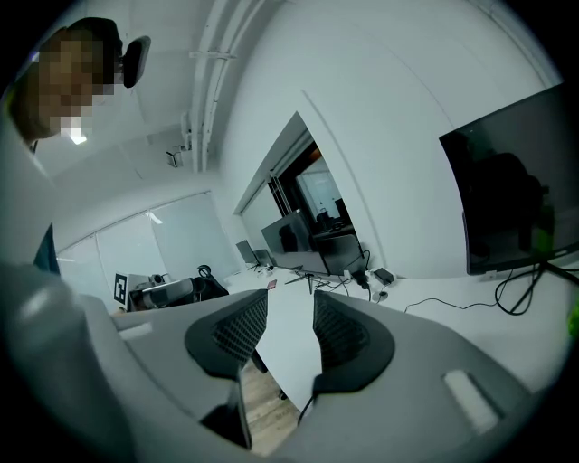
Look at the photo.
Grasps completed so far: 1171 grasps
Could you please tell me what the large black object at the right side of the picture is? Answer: A computer monitor
How much distance separates the camera from the point located at <384, 275> in metres? Just the number. Answer: 0.48
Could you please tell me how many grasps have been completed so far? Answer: 1171 grasps
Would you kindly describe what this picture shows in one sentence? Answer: A wide-angle view past a gripper's two dark jaws shows a white-walled office with monitors and cables on a long white desk, and a person wearing a cap at the upper left.
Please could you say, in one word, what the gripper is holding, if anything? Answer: Nothing
